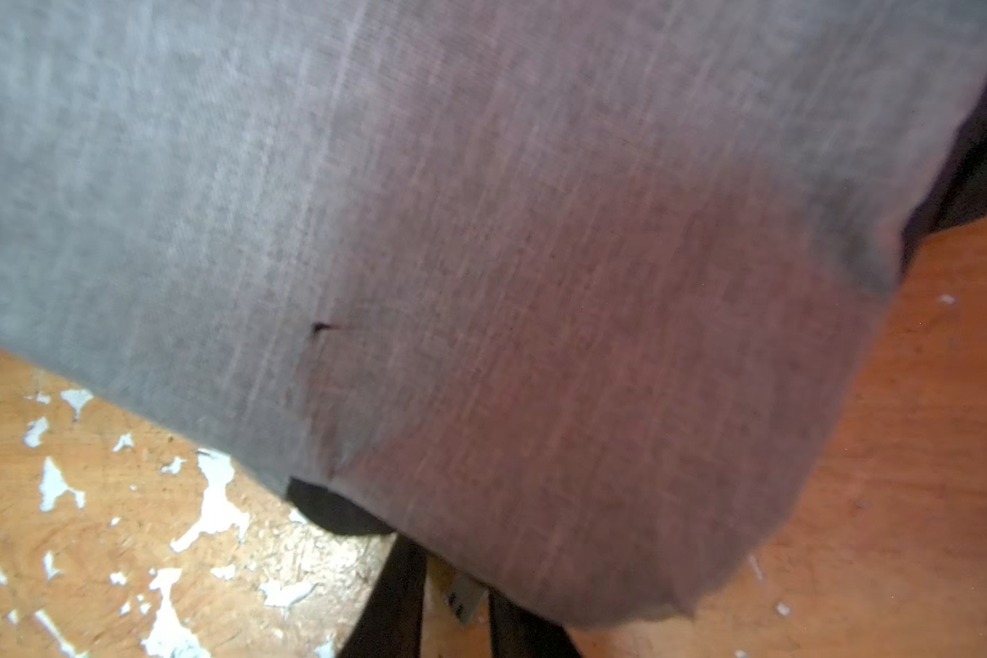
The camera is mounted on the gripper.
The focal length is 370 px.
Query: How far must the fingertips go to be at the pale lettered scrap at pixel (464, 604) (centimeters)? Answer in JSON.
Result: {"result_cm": 1.7}
